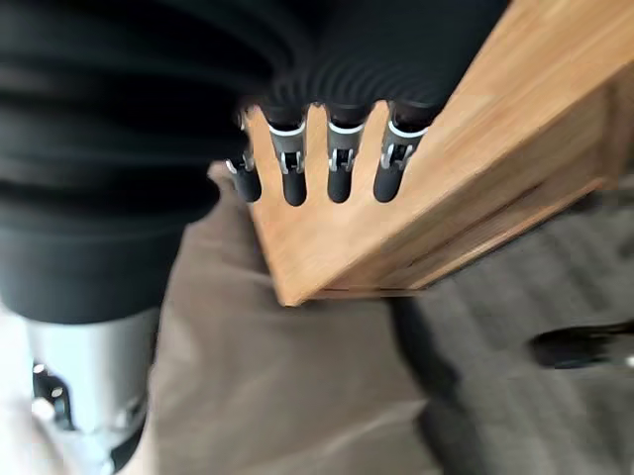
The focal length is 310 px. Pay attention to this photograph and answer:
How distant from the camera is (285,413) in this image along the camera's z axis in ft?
1.37

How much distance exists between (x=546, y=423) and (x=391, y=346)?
30.4 cm

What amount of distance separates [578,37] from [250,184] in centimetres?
29.4

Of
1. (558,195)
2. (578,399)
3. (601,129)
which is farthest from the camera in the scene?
(578,399)

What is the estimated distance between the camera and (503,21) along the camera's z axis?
279 millimetres

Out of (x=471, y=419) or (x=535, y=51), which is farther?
(x=471, y=419)

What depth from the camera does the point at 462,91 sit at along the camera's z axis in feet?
0.99

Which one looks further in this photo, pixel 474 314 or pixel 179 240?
pixel 474 314

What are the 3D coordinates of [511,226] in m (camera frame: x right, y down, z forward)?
(0.347, -0.044, 0.521)

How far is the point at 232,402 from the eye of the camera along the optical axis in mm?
388

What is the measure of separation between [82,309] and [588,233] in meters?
0.76

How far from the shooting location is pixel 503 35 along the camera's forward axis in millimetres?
279

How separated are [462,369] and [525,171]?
50.5 centimetres

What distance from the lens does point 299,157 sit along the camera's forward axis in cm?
14.8

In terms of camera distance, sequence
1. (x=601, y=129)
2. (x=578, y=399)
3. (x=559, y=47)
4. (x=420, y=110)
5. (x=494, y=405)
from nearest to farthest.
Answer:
(x=420, y=110), (x=559, y=47), (x=601, y=129), (x=578, y=399), (x=494, y=405)

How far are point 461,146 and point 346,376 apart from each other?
1.241 ft

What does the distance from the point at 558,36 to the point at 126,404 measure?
37.7 centimetres

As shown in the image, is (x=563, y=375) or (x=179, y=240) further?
(x=563, y=375)

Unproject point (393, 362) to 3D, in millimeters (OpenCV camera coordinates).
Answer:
(175, 210, 597)

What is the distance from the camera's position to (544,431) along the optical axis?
57.2 centimetres

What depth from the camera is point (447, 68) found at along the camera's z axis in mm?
70

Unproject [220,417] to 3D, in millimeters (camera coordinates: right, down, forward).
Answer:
(-97, 195, 371)

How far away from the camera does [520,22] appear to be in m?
0.27
